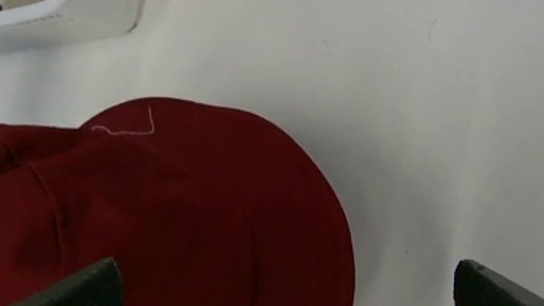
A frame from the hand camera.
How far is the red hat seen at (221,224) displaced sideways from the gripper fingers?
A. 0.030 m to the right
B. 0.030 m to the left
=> B.
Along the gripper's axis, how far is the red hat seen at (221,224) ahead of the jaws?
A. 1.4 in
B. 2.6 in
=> B.
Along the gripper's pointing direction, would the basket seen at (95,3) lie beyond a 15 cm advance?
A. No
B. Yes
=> B.
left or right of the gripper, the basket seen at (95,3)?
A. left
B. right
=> A.
